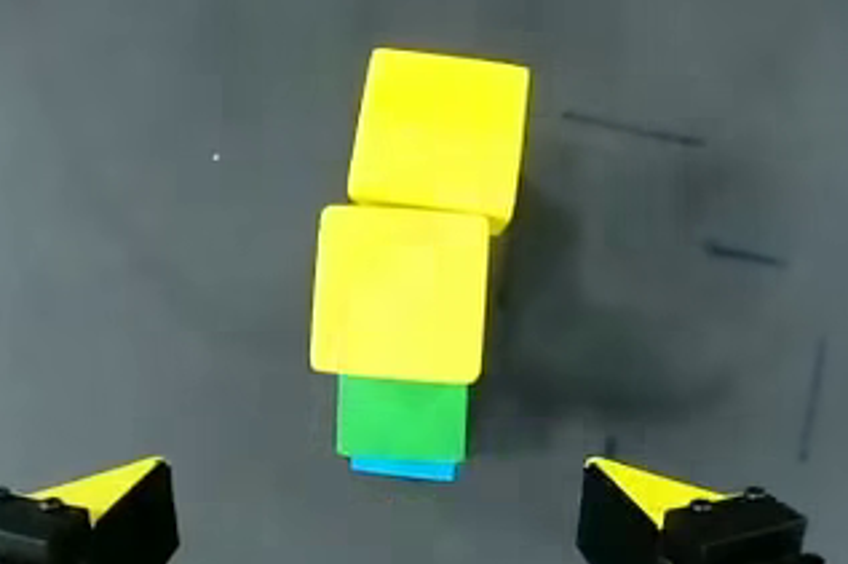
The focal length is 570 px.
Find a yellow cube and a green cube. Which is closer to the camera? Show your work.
Yellow cube: at (442, 126), depth ≈ 10.1 cm
Green cube: at (389, 420), depth ≈ 12.7 cm
Compare the depths: 10.1 < 12.7
Closer: yellow cube
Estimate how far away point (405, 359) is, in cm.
9.8
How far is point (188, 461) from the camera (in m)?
0.194
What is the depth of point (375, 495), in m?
0.186
